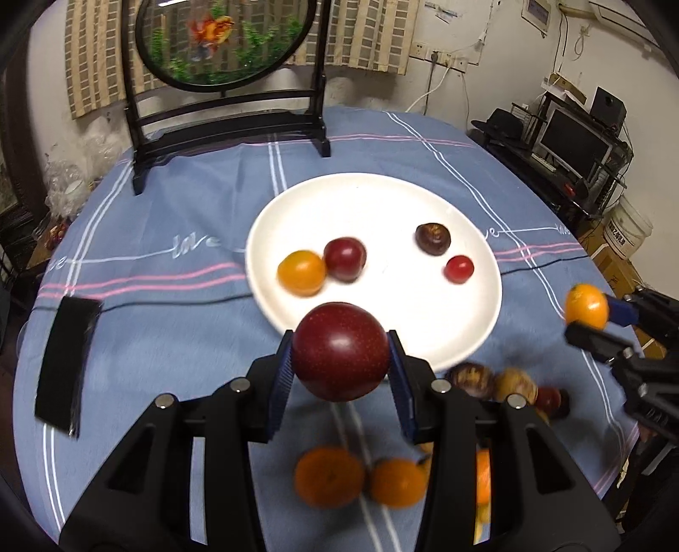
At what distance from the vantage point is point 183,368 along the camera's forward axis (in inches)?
6.91

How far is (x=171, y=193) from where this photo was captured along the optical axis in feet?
1.040

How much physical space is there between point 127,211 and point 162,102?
0.849 meters

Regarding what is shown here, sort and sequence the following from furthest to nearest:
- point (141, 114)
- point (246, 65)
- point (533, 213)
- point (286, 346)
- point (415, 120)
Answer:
point (141, 114), point (415, 120), point (533, 213), point (246, 65), point (286, 346)

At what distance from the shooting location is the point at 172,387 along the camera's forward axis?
163mm

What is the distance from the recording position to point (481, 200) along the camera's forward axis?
377 millimetres

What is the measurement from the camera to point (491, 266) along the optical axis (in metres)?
0.248

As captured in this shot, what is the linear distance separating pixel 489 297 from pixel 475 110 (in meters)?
1.381

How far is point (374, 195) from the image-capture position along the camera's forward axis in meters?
0.327

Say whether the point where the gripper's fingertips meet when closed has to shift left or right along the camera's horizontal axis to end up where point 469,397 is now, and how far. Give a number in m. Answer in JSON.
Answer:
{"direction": "right", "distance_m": 0.042}

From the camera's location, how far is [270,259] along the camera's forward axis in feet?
0.790

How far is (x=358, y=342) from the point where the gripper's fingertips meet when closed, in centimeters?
3.8

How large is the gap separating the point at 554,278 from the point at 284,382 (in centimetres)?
38.8

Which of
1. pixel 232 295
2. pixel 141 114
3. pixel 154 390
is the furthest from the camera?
pixel 141 114

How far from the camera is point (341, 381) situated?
0.090 meters

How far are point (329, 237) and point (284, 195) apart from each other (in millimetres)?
69

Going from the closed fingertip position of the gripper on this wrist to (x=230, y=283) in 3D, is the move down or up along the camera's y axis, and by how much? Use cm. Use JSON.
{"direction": "up", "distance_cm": 2.2}

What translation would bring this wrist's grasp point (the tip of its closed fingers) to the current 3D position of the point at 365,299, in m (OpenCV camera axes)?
(0.024, -0.007, 0.107)

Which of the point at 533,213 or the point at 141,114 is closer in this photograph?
the point at 533,213

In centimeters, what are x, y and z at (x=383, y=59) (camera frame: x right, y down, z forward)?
(17.4, -82.2, 76.9)

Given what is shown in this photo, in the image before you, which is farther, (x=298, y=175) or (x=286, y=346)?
(x=298, y=175)

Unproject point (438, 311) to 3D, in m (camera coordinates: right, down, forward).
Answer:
(0.096, 0.040, 0.237)

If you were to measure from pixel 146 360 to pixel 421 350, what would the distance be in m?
0.241

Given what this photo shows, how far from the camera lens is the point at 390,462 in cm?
13.3

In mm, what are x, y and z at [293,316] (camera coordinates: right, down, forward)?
(-37, 39, 211)

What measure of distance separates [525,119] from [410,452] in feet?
5.320
